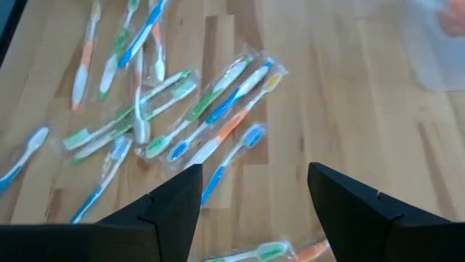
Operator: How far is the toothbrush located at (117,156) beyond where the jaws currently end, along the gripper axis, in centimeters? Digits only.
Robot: 16
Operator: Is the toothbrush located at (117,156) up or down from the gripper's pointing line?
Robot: down
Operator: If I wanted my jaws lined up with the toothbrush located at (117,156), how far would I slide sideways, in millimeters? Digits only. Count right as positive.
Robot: -159
